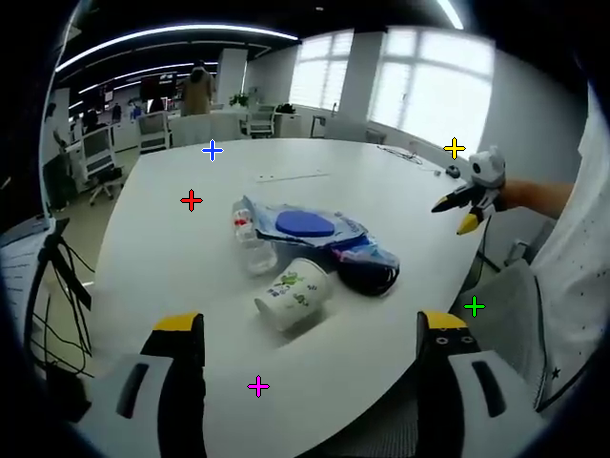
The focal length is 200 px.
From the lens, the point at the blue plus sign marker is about 81.5 cm away.
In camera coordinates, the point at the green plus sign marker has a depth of 27.3 cm.
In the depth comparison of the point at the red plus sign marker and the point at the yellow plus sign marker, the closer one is the point at the red plus sign marker.
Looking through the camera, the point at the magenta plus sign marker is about 16.4 cm away.
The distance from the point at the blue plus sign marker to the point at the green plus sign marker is 108.5 cm.
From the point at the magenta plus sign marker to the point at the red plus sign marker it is 44.5 cm.
